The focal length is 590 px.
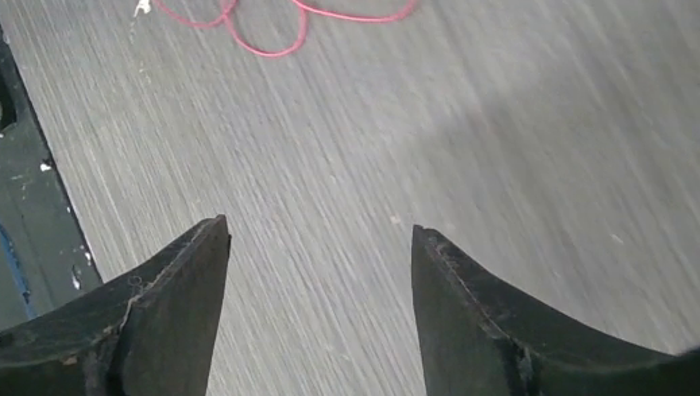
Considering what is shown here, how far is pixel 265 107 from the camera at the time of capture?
0.876 ft

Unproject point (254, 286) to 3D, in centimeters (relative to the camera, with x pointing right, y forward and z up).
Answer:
(-4.7, 28.3, -4.3)

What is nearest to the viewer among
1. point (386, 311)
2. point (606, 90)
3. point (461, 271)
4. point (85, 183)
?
point (461, 271)

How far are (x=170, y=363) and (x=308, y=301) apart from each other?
0.178 metres

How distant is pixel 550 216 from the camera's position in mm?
226

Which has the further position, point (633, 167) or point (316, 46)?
point (316, 46)

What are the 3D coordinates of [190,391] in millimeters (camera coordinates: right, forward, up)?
(-31, 112, -37)

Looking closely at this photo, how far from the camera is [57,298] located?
13.22 inches

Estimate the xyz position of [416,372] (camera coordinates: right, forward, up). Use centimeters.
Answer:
(2.8, 25.7, -7.5)

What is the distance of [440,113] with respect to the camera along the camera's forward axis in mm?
237

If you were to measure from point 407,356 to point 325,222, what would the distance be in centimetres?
6.8

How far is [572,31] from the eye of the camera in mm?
214

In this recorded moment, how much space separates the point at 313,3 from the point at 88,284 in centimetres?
20.3

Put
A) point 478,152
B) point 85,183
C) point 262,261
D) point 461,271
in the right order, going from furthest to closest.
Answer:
1. point 85,183
2. point 262,261
3. point 478,152
4. point 461,271

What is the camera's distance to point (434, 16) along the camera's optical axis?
232mm

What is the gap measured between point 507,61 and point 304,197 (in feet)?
0.346

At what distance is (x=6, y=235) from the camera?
0.344 meters

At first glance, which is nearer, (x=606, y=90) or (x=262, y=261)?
(x=606, y=90)

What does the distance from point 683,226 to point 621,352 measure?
0.161m

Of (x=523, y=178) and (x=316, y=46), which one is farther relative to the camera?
(x=316, y=46)

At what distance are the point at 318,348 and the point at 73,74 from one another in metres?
0.197

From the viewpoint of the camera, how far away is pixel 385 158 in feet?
0.815

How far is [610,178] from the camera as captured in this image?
0.216 metres
